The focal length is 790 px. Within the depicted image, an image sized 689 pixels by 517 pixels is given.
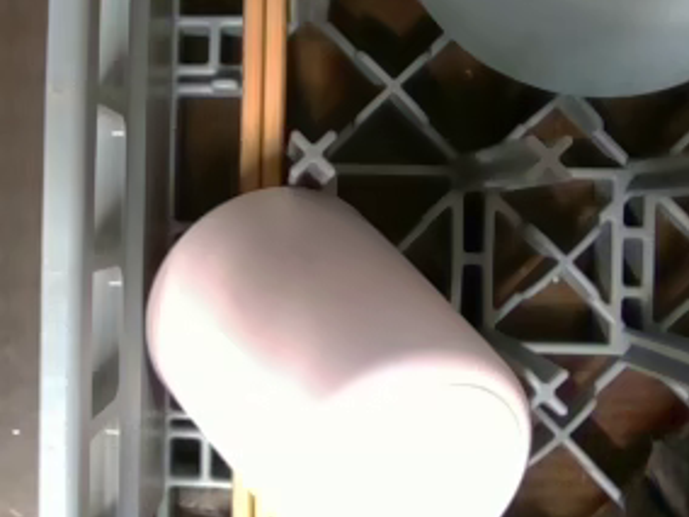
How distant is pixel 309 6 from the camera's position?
0.24 metres

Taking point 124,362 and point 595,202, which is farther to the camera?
point 595,202

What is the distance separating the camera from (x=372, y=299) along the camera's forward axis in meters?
0.17

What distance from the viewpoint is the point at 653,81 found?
21.5 cm

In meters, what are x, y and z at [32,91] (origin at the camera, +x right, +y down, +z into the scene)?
(-0.108, -0.058, 0.259)

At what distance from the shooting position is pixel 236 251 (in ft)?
0.64

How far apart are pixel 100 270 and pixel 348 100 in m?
0.11

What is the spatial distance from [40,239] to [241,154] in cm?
7.9

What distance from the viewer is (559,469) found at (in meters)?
0.27

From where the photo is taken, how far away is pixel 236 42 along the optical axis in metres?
0.26

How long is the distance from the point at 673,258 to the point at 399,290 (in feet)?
0.41

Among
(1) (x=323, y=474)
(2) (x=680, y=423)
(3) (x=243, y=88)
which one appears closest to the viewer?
(1) (x=323, y=474)

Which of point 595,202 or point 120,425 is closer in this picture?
point 120,425

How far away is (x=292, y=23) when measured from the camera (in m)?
0.25

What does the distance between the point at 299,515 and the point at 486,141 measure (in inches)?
5.78

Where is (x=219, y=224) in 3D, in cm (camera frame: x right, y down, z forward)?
(-3.3, -0.9, 20.6)

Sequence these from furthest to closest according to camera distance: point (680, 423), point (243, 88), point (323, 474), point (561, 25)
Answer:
point (680, 423) > point (243, 88) > point (561, 25) > point (323, 474)

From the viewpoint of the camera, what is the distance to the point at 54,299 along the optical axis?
167 millimetres

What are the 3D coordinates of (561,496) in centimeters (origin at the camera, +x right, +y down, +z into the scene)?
(6.9, 7.7, 27.0)

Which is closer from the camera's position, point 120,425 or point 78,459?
point 78,459

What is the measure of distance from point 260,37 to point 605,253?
0.415 ft

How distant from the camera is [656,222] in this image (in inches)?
10.31

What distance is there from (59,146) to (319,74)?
0.385 feet
